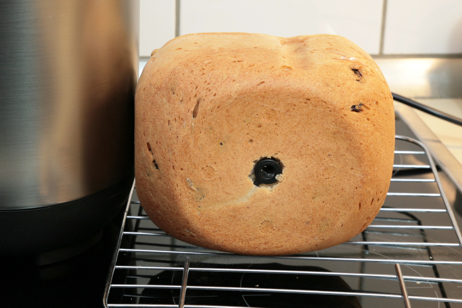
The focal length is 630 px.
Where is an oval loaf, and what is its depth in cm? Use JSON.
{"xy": [255, 123], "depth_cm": 40.2}
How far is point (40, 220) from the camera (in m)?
0.406
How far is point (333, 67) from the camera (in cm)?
40.3
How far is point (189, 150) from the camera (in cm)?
40.6
